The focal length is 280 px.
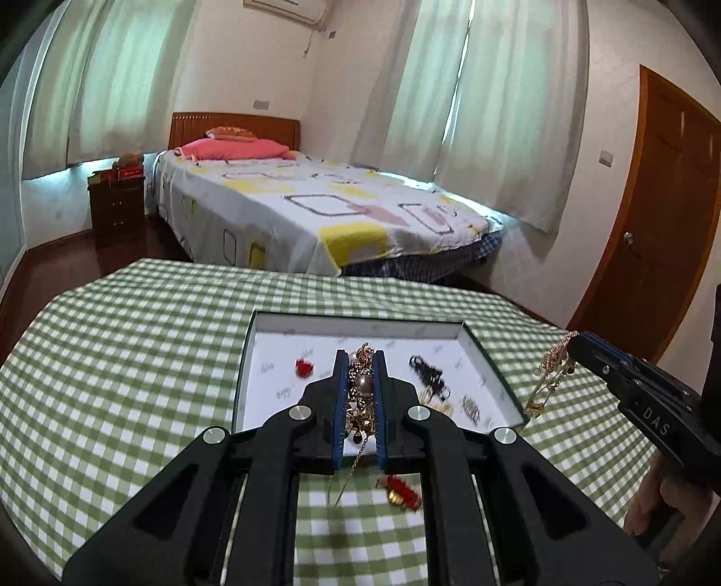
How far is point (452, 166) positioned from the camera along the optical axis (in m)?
1.65

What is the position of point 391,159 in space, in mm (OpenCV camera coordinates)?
(226, -970, 1881)

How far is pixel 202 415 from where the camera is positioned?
23.7cm

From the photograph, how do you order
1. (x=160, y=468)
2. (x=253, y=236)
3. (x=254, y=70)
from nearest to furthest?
(x=160, y=468)
(x=253, y=236)
(x=254, y=70)

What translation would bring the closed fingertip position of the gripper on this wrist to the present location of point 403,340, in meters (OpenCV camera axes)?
(0.066, 0.042, 0.292)

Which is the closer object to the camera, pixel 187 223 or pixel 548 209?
pixel 187 223

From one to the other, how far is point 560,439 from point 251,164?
6.164 feet

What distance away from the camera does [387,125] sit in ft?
6.00

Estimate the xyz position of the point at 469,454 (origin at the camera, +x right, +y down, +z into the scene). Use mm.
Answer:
(28, 43, 60)

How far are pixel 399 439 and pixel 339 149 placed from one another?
2.64 m

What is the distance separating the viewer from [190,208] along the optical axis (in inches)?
40.72

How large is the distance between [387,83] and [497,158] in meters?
1.06

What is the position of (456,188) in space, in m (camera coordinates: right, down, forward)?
(0.630, -0.675, 1.673)

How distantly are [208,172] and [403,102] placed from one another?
1.43 m

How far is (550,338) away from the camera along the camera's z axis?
521mm

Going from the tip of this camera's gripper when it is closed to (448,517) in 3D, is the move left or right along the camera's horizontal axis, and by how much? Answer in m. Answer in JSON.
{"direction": "right", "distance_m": 0.017}

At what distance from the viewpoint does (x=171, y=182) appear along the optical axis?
1.24 m

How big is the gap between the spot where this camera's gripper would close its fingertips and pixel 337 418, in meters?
0.06

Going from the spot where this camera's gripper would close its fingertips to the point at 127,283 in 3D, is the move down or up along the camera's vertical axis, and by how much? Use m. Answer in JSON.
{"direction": "up", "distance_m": 0.049}

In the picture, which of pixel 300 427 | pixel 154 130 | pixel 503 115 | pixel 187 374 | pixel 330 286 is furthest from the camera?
pixel 154 130

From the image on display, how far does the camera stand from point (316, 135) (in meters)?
2.45

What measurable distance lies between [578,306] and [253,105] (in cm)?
314.2

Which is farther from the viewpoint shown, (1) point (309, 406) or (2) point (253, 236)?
(2) point (253, 236)

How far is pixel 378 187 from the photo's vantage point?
1385mm

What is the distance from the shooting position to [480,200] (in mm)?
1568

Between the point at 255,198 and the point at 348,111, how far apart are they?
1979 mm

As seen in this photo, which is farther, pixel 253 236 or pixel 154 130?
pixel 154 130
